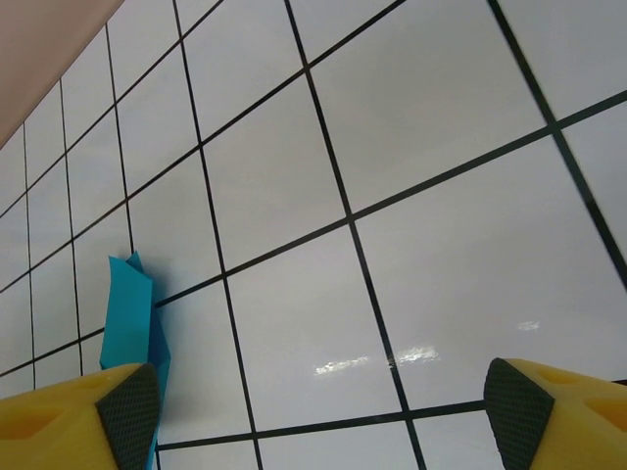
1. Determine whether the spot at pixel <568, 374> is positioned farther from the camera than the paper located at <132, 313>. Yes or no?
No
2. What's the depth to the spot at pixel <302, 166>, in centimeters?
The spot at pixel <302, 166> sits about 22.9 cm away.
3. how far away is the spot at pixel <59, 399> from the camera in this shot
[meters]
0.072 m from the camera.
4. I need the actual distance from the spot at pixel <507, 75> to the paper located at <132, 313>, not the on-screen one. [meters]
It comes to 0.284 m.
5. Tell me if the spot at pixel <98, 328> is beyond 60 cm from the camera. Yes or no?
No
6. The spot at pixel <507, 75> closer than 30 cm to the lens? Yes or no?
Yes
